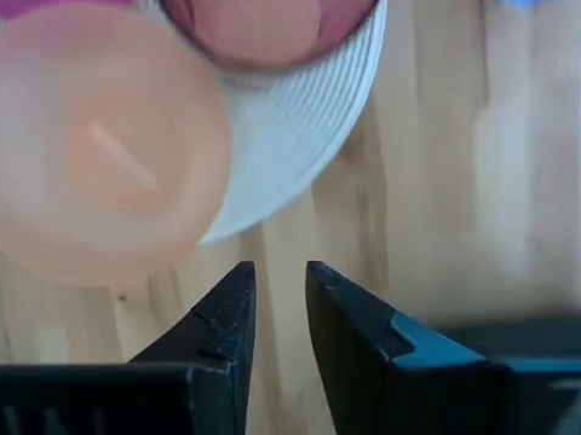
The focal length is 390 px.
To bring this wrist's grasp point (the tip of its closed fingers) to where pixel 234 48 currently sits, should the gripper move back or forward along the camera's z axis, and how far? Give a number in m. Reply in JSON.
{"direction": "forward", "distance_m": 0.040}

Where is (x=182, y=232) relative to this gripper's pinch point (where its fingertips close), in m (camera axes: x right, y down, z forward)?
(-0.085, -0.007, 0.193)

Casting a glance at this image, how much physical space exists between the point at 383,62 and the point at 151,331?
28.8 cm

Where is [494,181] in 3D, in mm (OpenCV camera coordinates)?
(165, -29, 338)

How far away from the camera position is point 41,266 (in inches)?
9.55

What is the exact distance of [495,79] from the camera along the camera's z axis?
326 mm

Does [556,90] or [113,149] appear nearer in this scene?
[113,149]

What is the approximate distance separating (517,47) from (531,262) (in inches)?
6.93

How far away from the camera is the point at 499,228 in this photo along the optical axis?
34.4 centimetres

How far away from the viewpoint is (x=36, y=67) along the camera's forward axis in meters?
0.236

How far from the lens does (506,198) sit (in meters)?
0.341

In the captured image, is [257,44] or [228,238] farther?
[228,238]

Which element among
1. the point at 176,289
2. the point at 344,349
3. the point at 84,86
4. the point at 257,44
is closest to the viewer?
the point at 344,349

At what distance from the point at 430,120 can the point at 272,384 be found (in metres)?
0.257

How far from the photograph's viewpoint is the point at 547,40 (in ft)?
1.071

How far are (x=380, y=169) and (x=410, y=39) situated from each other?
10.2 cm

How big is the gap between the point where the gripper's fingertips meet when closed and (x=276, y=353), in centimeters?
24.8

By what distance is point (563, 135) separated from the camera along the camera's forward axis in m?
0.339

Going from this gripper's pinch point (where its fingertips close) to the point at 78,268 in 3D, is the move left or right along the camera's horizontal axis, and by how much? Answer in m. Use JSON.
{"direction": "left", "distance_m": 0.149}

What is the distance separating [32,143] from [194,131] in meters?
0.124

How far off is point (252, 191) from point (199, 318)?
0.808 ft

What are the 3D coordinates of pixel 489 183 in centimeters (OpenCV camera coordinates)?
(16.2, -2.8, 33.8)

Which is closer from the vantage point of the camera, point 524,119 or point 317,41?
point 317,41

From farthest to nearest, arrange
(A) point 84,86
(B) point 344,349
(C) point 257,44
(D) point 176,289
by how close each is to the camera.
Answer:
(D) point 176,289 → (A) point 84,86 → (C) point 257,44 → (B) point 344,349

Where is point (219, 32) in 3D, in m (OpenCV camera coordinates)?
(-0.027, -0.071, 0.148)

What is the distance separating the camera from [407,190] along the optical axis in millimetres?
330

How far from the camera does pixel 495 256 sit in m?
0.347
